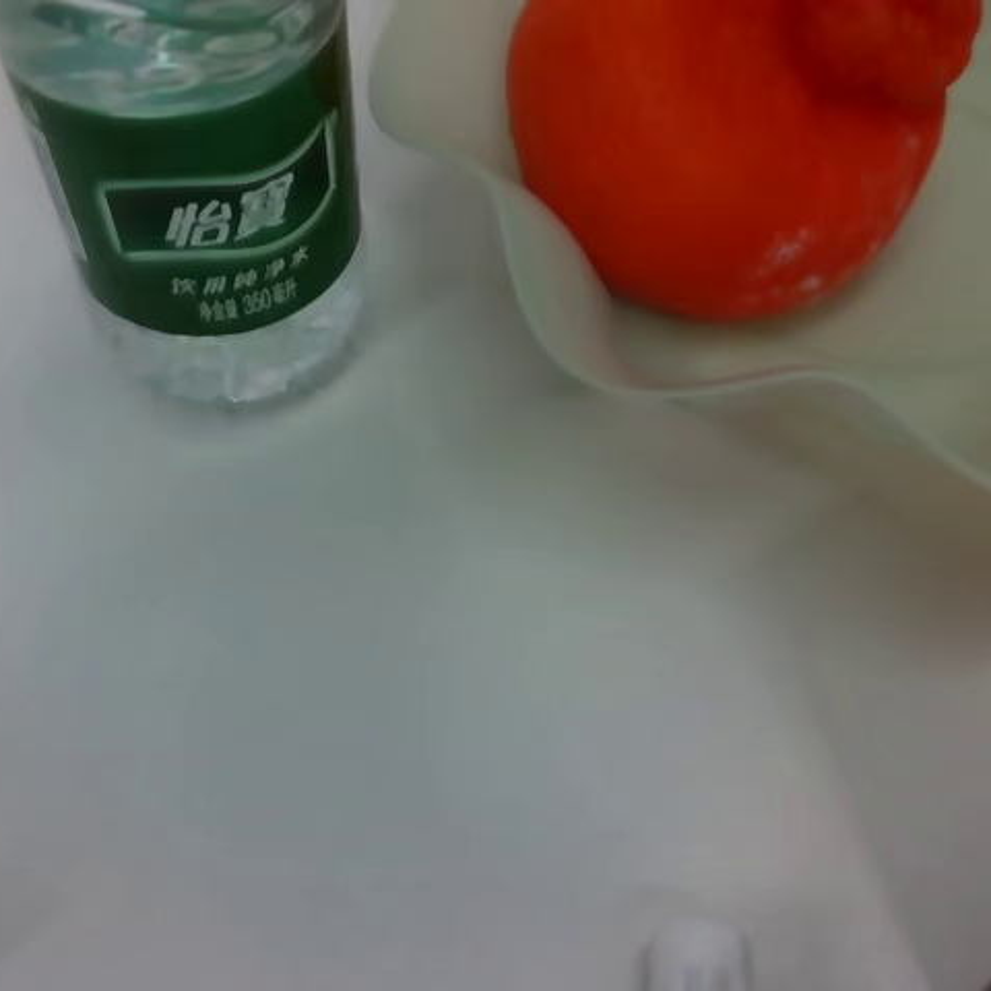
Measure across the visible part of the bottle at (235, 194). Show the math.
Real size ≈ 5.5 cm
Edges: (59, 208), (357, 186)
Apparent size = √((357 − 59)² + (208 − 186)²) = 299 px
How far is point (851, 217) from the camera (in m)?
0.241
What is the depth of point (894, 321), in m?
0.269
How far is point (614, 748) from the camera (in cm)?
22.3
